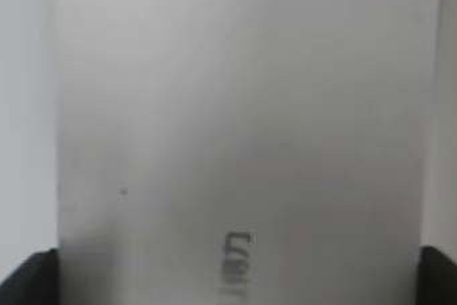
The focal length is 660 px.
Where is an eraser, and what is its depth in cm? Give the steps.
Pixel: (244, 195)
Endpoints: (59, 179), (422, 179)
Apparent span = 422 − 59 = 363 px
Actual span ≈ 6.2 cm
Depth = focal length × actual span / apparent span = 660 × 6.2 / 363 = 11.3 cm
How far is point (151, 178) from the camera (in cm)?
11.3
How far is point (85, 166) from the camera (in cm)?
11.4
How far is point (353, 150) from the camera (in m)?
0.11
